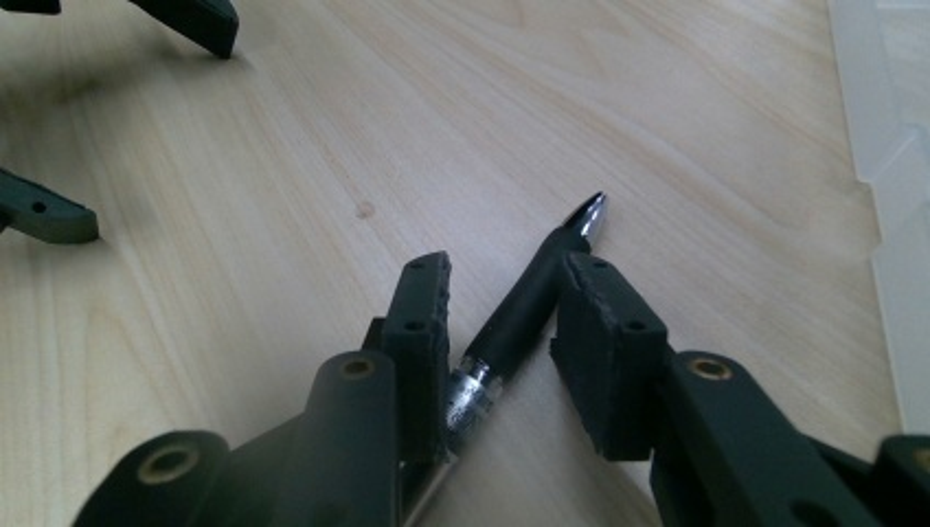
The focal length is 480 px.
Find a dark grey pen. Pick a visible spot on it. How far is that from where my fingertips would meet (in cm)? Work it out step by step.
Where the fingertips would meet: pixel (502, 290), depth ≈ 11.2 cm
Dark grey pen: pixel (501, 345), depth ≈ 10.6 cm
Forward = object depth - fingertip depth = 10.6 - 11.2 = -0.6 cm
Right of the fingertips ≈ -0.1 cm
Down from the fingertips ≈ 1.2 cm
Total distance = √(forward² + right² + down²) = √((-0.6)² + (-0.1)² + 1.2²) = 1.3 cm
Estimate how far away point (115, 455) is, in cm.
11.3
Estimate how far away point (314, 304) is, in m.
0.127
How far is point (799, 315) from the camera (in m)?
0.107
